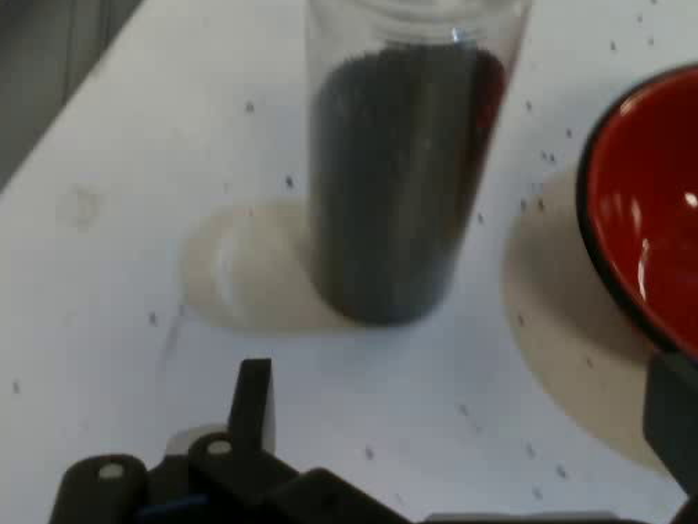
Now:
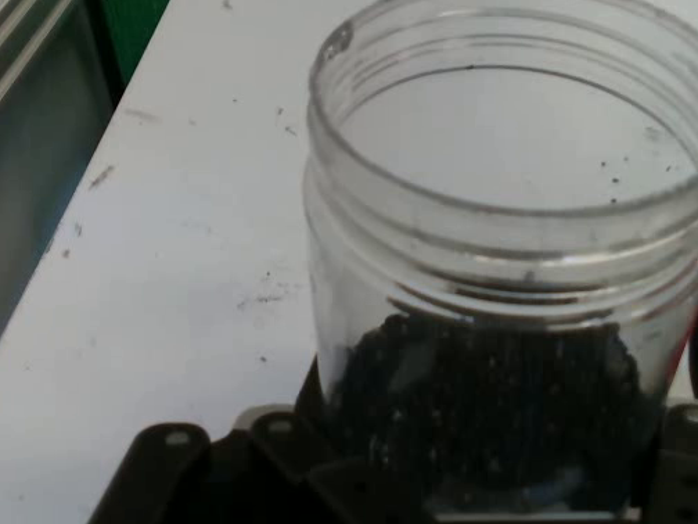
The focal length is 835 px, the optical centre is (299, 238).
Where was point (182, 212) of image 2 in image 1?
out of view
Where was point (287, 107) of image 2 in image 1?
out of view
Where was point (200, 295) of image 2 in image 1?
[291, 9]
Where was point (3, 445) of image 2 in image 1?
[131, 76]
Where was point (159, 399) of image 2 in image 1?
[242, 75]
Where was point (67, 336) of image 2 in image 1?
[189, 13]
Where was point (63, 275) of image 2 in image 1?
out of view
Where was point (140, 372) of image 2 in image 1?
[234, 53]
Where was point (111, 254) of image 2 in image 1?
out of view
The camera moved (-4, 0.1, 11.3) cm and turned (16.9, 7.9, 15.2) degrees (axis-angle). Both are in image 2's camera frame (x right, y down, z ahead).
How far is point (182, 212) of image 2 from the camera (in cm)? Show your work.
Match in image 1: out of view, so can't triangulate
Depth ≈ 39.0 cm
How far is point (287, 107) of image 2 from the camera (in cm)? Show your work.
Match in image 1: out of view, so can't triangulate
Depth ≈ 44.7 cm
